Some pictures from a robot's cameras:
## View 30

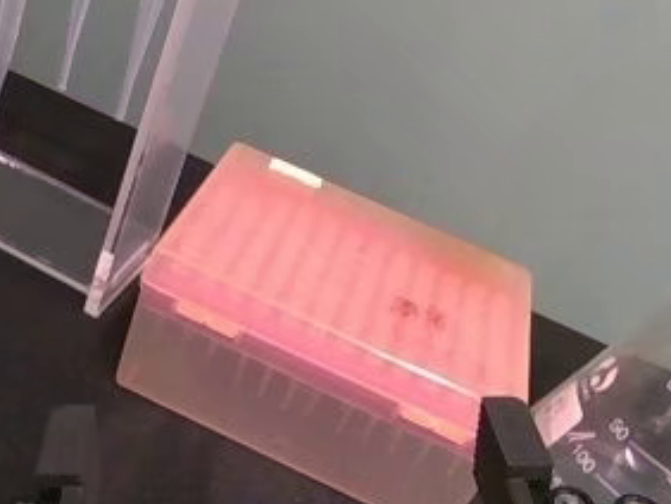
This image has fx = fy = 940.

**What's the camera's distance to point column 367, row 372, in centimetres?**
26.8 centimeters.

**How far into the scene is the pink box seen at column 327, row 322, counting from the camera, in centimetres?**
26.9 centimeters.

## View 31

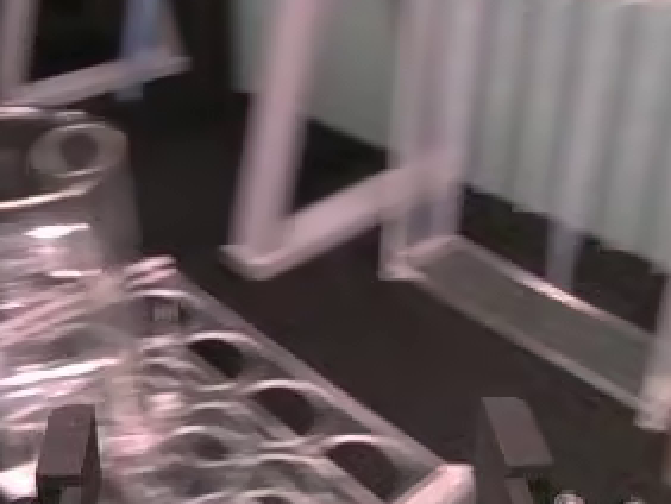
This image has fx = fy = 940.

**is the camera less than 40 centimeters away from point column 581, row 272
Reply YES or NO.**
NO.

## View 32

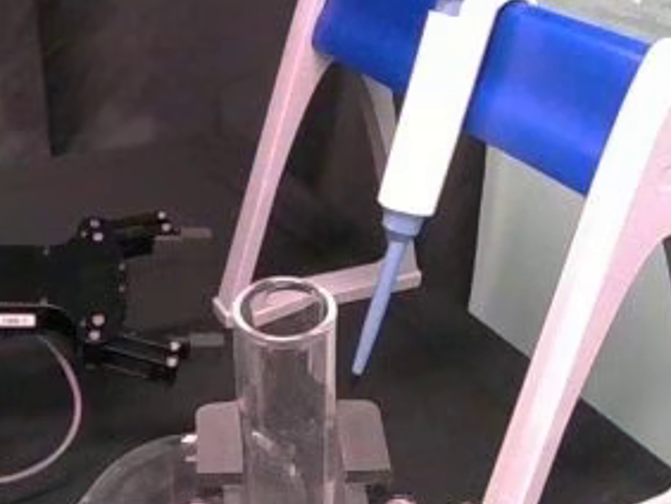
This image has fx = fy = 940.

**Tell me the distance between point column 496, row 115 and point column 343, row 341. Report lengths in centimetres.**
26.3 centimeters.

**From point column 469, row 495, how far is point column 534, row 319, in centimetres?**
60.7 centimeters.

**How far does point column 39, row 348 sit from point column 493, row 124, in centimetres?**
34.9 centimeters.

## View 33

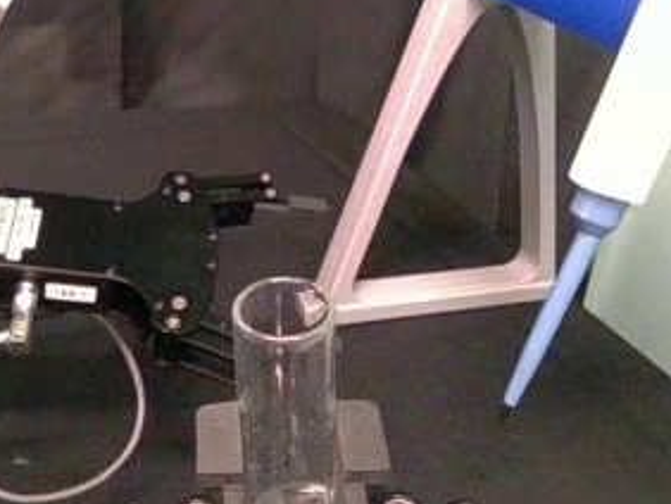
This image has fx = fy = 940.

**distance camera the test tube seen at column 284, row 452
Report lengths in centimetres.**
14.5 centimeters.

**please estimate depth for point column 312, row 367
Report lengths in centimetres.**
14.2 centimeters.

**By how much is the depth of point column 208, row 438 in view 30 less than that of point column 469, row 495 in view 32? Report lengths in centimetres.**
27.2 centimeters.

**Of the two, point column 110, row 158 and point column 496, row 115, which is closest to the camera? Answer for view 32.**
Point column 496, row 115.

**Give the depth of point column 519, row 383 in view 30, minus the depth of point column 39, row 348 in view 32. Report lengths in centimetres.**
-35.4 centimeters.

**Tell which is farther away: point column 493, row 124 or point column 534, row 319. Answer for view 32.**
Point column 534, row 319.

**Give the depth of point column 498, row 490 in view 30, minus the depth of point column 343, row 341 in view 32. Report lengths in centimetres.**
-52.2 centimeters.

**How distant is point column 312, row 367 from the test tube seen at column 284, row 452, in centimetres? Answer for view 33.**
1.4 centimeters.

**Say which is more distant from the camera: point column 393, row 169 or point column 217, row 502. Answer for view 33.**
Point column 393, row 169.

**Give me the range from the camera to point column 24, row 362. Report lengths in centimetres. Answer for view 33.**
49.0 centimeters.

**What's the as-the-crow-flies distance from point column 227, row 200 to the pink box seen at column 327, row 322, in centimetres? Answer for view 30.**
5.9 centimeters.

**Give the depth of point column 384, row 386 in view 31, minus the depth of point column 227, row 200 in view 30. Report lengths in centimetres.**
14.4 centimeters.

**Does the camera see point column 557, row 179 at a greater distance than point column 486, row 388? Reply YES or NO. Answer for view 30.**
YES.

